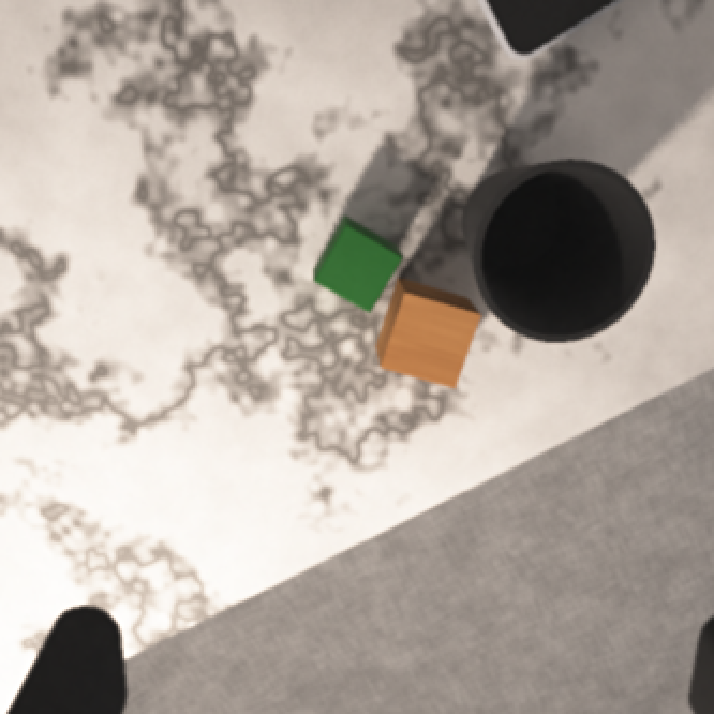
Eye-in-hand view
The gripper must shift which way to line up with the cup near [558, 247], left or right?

right

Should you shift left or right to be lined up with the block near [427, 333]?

right

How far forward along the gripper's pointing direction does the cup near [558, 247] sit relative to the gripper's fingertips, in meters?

0.314 meters

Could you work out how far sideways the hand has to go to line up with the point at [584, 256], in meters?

right by 0.097 meters

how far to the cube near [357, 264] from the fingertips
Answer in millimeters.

294 millimeters

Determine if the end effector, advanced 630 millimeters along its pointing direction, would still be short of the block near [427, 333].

no

